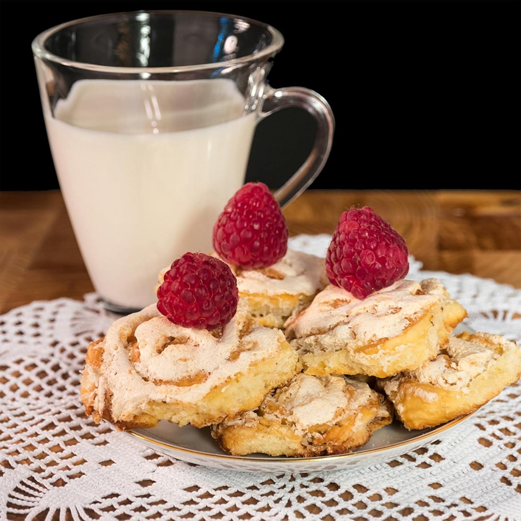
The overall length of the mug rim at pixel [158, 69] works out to 9.5 cm.
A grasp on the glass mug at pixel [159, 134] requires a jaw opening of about 11.7 cm.
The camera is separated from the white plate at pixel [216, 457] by 33.5 cm.
